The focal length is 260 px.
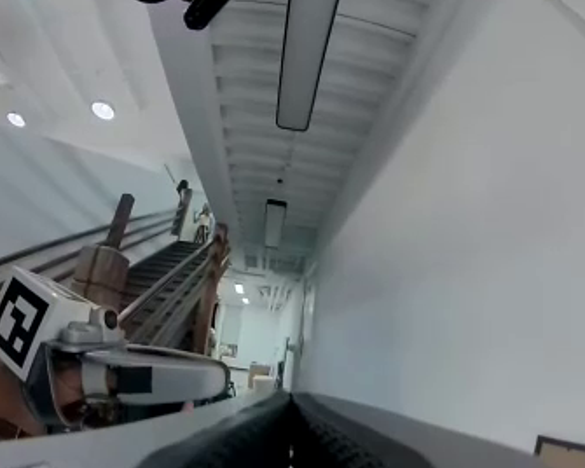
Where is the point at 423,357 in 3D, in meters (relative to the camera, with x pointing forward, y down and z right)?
(0.859, 0.453, 0.492)

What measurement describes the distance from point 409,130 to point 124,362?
1.54 m

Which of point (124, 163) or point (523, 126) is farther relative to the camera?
point (124, 163)

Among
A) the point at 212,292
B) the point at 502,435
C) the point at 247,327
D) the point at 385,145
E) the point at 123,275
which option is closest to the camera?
the point at 502,435

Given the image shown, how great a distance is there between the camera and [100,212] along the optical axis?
295.0 centimetres

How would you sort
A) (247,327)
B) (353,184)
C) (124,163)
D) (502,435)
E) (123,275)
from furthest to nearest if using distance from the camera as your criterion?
(247,327) > (124,163) > (353,184) > (123,275) > (502,435)

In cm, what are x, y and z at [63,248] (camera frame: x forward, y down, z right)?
(223.2, 10.3, -236.6)

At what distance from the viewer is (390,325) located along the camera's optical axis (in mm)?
1199

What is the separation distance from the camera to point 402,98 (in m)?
1.48

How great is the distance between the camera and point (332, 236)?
2.96m

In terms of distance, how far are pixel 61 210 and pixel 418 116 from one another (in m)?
3.25

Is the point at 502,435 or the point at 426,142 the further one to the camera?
the point at 426,142

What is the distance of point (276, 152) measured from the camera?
96.48 inches

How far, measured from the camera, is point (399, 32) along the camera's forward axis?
1309mm

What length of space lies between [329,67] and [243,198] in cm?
196.3

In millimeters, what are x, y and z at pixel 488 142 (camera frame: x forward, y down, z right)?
(712, -304, 617)

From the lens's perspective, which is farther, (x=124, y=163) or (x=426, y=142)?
(x=124, y=163)

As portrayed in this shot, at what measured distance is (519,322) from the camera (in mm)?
492

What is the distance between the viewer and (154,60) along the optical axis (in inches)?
77.38

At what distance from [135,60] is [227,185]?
1488mm

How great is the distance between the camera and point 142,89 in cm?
225.7

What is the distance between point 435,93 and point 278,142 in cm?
147.0

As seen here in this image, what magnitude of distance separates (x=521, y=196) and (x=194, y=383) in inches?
31.70
